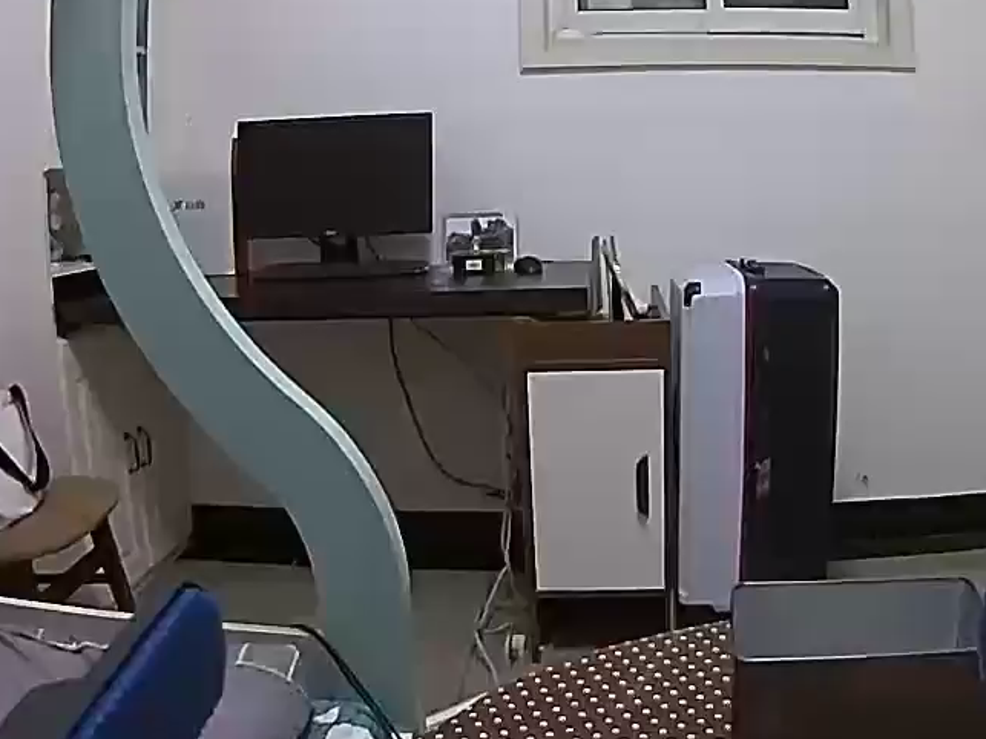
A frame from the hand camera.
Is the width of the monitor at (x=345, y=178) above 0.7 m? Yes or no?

no

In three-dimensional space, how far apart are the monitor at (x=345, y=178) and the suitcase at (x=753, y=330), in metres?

about 1.06 m

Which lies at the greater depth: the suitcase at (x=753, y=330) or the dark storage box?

the suitcase

